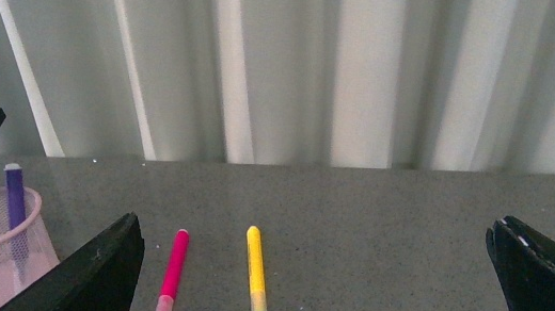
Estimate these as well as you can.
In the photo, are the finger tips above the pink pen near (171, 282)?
yes
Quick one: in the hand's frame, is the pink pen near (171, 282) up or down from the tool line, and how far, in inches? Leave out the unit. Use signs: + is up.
-11.3
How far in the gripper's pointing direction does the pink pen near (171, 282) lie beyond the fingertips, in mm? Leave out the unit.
227
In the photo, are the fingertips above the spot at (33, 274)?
yes
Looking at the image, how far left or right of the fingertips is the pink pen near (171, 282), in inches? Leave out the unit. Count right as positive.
-4.6
